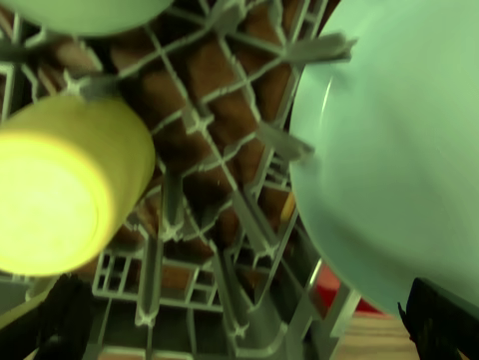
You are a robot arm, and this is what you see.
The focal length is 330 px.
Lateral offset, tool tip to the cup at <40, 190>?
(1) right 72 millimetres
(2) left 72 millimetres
2
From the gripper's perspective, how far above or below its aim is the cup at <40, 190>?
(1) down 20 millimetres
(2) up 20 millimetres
2
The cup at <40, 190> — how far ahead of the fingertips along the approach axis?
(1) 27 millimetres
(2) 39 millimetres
1
